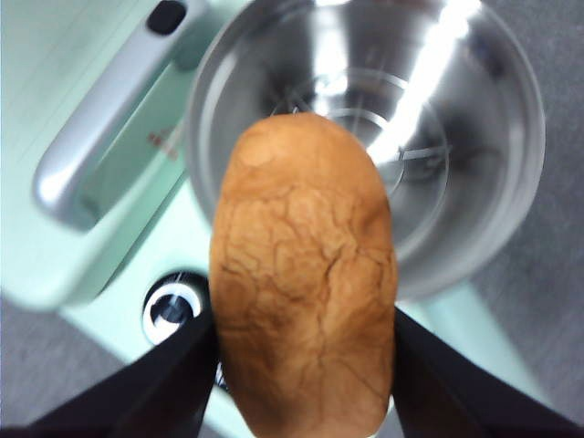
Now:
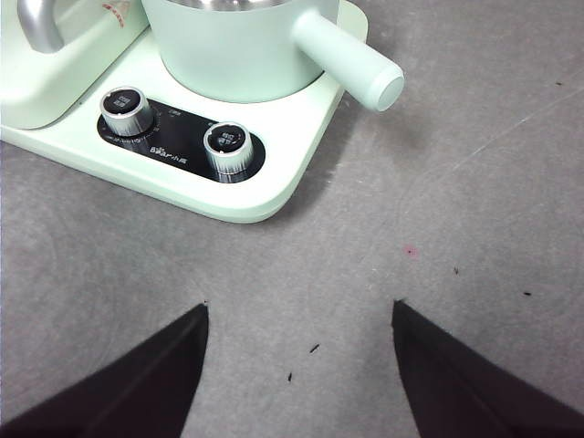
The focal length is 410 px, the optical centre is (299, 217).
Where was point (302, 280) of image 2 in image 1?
out of view
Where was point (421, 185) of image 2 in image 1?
hidden
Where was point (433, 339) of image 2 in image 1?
on the gripper
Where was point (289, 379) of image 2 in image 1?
out of view
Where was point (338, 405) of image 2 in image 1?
out of view
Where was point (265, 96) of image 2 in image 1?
hidden
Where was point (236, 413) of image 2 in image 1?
out of view
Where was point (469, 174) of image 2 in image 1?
out of view
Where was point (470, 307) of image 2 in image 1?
out of view
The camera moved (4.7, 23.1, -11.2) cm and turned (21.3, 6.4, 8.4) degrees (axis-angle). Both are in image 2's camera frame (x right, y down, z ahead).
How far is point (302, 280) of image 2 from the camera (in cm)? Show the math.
Match in image 1: out of view, so can't triangulate
Depth by eye: about 31.4 cm
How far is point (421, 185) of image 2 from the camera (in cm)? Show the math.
Match in image 1: hidden, so can't triangulate
Depth by eye: about 35.9 cm
